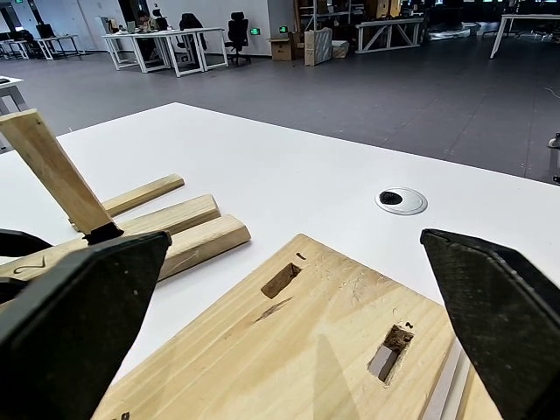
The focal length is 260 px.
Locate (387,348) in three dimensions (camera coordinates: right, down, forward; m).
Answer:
(0.062, 0.079, 0.167)

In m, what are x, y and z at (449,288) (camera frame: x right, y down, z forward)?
(0.047, 0.019, 0.078)

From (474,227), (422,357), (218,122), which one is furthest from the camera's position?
(218,122)

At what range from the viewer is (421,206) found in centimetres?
30.9

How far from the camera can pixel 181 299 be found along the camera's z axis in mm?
230

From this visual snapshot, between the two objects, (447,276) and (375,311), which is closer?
(447,276)

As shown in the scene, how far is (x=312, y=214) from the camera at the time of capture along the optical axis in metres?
0.311

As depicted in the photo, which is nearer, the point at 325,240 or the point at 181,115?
the point at 325,240

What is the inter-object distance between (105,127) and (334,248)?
643mm

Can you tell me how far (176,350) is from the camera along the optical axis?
0.549 ft

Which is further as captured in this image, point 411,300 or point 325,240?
point 325,240

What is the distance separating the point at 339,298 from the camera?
0.188 metres

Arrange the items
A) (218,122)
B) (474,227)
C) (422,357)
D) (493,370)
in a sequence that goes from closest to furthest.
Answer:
(493,370)
(422,357)
(474,227)
(218,122)

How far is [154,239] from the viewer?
8.6 cm

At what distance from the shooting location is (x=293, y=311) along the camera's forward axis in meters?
0.182

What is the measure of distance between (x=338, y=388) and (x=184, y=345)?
0.097m

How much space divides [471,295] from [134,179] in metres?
0.455

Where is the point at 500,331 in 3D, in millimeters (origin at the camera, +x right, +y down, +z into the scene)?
(50, 25, 63)

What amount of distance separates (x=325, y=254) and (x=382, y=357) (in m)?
0.086

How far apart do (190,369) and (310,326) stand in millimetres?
76

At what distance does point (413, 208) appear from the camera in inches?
12.01

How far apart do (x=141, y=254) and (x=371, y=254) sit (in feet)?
0.710

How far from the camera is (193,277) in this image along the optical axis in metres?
0.247
